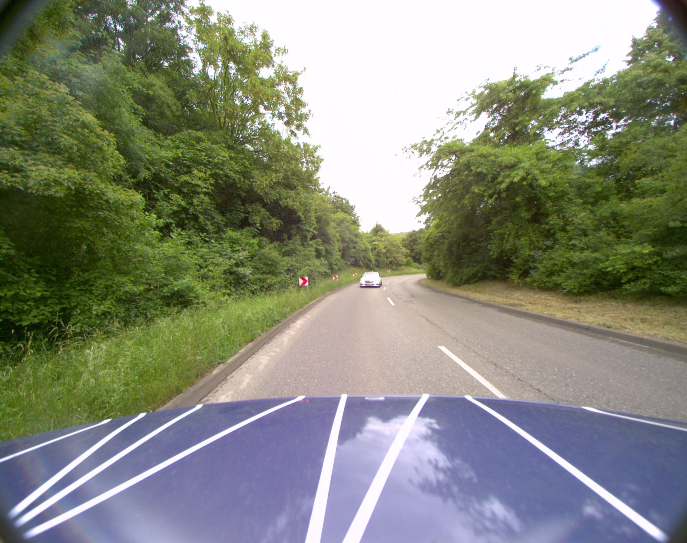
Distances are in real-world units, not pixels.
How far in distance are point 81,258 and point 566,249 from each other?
13.4 meters

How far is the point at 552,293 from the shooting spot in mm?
9369

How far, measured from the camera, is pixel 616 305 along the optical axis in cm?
692

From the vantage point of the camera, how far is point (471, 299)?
38.4 ft

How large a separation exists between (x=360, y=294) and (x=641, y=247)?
12395 mm

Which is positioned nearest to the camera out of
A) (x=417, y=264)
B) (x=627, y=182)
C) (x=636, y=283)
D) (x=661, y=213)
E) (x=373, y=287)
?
(x=661, y=213)

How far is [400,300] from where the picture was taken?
42.3 ft

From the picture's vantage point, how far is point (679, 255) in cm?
563

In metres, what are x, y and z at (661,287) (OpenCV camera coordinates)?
(7.79, 0.32, 5.93)

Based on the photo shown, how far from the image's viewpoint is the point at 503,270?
43.4 feet

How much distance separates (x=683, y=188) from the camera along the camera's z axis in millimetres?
4971

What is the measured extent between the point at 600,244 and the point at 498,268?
527cm

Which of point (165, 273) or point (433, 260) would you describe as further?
point (433, 260)

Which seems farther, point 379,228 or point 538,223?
point 379,228

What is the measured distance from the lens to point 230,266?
29.6ft

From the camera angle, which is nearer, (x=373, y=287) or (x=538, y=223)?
(x=538, y=223)

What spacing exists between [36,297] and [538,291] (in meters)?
13.9

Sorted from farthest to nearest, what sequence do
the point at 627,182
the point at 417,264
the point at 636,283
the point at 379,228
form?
the point at 417,264
the point at 379,228
the point at 627,182
the point at 636,283

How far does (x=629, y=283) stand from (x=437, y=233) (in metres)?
13.2

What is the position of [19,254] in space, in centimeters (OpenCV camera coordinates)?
(-446, -26, 331)

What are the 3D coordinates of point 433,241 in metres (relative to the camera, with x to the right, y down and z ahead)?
(7.11, -2.63, 19.36)

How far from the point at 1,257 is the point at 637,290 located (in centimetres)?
1219

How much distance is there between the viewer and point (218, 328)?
4882 mm
